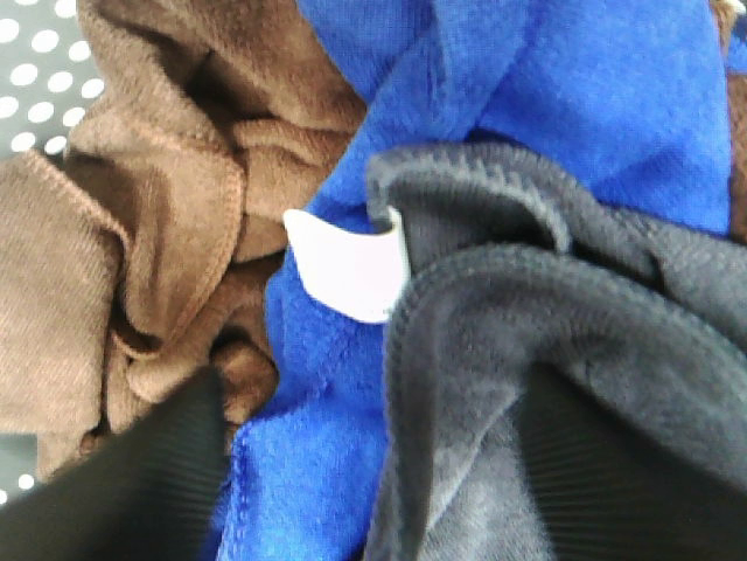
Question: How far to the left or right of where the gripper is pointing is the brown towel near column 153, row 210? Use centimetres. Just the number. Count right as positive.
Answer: -6.0

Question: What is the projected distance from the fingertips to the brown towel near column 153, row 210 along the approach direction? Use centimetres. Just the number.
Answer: 5.6

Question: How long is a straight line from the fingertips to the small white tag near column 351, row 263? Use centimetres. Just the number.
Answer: 3.0

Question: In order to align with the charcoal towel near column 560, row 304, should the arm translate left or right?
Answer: right

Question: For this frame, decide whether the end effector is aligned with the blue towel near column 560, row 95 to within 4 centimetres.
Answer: no

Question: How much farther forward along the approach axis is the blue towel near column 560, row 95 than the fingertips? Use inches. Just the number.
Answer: 0.4

